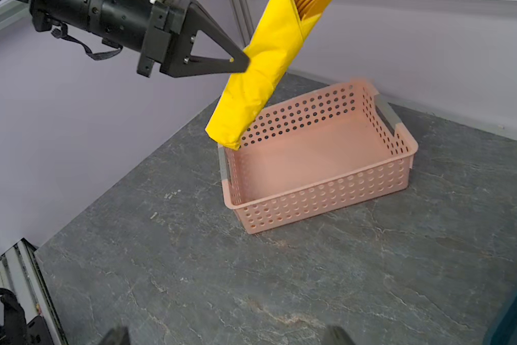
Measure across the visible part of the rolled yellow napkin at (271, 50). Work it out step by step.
True size ≈ 4.8 cm
Edges: (252, 37), (291, 63)
Apparent size = √((291 − 252)² + (63 − 37)²) = 47 px
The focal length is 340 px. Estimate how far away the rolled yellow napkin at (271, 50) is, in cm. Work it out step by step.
Depth = focal length × true size ÷ apparent size = 340 × 4.8 ÷ 47 = 34.7 cm
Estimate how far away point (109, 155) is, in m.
0.816
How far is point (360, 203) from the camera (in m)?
0.559
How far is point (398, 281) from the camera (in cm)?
46.1
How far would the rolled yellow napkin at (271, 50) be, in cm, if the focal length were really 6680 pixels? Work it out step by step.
Depth = focal length × true size ÷ apparent size = 6680 × 4.8 ÷ 47 = 682.2 cm
